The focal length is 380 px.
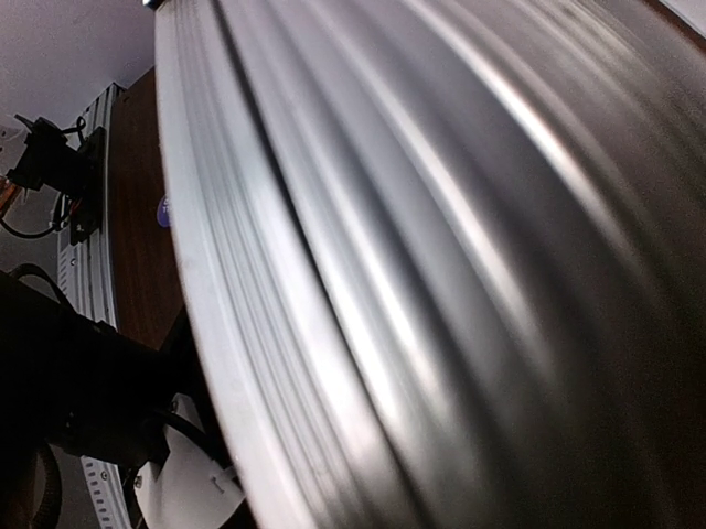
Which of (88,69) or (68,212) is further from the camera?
(88,69)

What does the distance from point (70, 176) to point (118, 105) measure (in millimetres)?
167

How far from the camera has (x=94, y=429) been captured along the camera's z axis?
10.2 cm

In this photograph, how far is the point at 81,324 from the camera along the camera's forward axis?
0.117m

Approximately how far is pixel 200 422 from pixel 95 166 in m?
0.490

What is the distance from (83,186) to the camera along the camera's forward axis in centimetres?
41.8

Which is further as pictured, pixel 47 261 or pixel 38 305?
pixel 47 261

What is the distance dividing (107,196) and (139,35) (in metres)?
0.305

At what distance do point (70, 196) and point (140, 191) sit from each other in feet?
0.517

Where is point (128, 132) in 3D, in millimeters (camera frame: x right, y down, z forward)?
(-330, -186, 445)

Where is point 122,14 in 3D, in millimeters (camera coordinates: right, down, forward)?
(-380, -400, 428)

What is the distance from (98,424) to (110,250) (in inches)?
13.87

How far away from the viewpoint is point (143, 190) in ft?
1.274

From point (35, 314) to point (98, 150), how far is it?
47.6cm

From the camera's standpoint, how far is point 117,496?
287 mm

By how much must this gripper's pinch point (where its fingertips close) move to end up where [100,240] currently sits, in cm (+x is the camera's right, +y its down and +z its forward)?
(-32.7, -8.2, 30.3)

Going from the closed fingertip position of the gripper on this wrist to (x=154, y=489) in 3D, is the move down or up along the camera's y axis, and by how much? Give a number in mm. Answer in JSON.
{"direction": "down", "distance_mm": 32}

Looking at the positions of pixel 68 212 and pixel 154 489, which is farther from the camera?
pixel 68 212

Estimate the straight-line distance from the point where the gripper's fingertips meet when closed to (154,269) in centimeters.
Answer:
33.2

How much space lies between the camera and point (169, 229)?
1.161 ft

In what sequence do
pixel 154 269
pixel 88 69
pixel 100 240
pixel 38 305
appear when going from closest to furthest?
pixel 38 305
pixel 154 269
pixel 100 240
pixel 88 69

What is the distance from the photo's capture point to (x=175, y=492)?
0.103 metres

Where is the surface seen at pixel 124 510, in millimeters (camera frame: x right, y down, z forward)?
(-246, 261, 278)

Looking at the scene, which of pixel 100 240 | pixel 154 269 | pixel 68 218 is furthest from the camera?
pixel 68 218

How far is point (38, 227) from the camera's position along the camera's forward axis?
45.7 cm

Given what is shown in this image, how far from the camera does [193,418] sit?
0.120 m
